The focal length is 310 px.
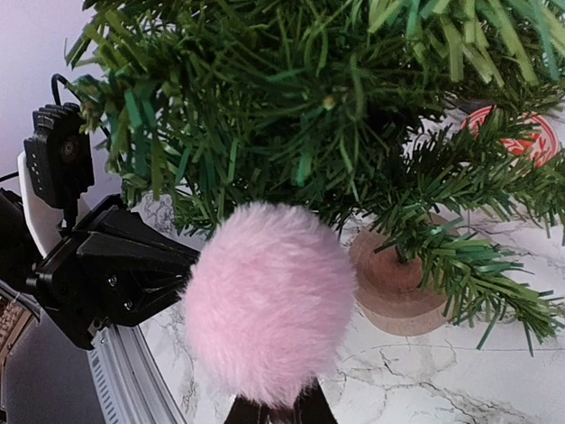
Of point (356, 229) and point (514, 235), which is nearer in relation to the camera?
point (514, 235)

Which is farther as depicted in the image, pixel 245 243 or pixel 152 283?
pixel 152 283

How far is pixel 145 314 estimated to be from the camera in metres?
0.176

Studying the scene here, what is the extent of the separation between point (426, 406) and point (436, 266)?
0.165 meters

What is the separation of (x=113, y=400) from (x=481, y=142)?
0.502 metres

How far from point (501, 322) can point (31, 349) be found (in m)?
0.872

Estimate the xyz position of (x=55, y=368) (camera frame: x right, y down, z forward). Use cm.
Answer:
(-43.8, 30.6, 43.6)

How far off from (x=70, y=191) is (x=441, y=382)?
0.302m

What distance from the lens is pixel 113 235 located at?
0.169 m

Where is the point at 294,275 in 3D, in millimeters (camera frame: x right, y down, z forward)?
(3, 15, 72)

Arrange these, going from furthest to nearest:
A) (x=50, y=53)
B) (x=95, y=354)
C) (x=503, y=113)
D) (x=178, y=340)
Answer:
(x=50, y=53), (x=95, y=354), (x=178, y=340), (x=503, y=113)

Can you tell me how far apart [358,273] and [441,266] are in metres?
0.145

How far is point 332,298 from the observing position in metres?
0.073

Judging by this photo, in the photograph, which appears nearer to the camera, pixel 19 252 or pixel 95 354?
pixel 19 252

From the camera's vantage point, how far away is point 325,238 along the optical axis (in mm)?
81

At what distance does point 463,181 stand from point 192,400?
339 millimetres

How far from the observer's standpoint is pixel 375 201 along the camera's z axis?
0.160 meters

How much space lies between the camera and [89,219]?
184mm

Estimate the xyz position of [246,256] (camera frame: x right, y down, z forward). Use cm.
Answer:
(-0.8, 1.0, 7.2)

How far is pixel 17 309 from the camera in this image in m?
0.621

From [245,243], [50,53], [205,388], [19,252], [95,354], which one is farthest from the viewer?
[50,53]

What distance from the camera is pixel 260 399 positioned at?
0.067 meters

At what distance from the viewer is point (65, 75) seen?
0.514 meters
